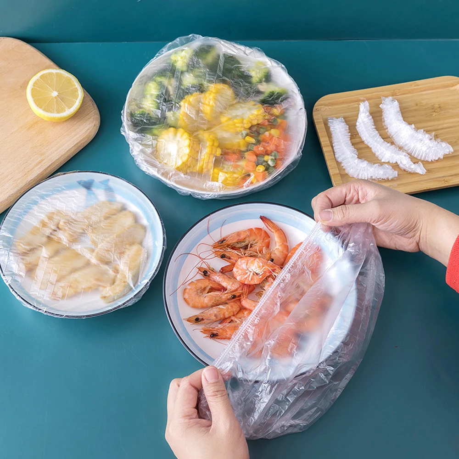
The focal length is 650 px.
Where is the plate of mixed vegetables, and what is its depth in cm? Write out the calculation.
Location: (214, 118)
Edge pixels: (125, 105), (305, 133)
Span in the image = sqrt((305 - 125)**2 + (133 - 105)**2) = 182 px
Actual span ~ 20.7 cm
Distance = focal length * actual span / span in the image = 650 * 20.7 / 182 = 73.9 cm
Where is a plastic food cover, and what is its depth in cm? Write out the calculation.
Location: (304, 336)
Edge pixels: (245, 435), (370, 227)
Span in the image = sqrt((370 - 245)**2 + (435 - 227)**2) = 243 px
Actual span ~ 23.9 cm
Distance = focal length * actual span / span in the image = 650 * 23.9 / 243 = 63.9 cm
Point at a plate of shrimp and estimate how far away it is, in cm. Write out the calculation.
Location: (229, 271)
Edge pixels: (176, 333), (286, 206)
Span in the image = sqrt((286 - 176)**2 + (333 - 206)**2) = 168 px
Actual span ~ 18.0 cm
Distance = focal length * actual span / span in the image = 650 * 18.0 / 168 = 69.6 cm
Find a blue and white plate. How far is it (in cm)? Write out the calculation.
Location: (213, 234)
Edge pixels: (163, 289), (338, 243)
Span in the image = sqrt((338 - 163)**2 + (289 - 243)**2) = 181 px
Actual span ~ 19.3 cm
Distance = focal length * actual span / span in the image = 650 * 19.3 / 181 = 69.3 cm
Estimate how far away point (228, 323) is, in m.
0.681
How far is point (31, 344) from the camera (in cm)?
68.1
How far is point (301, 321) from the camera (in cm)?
64.2
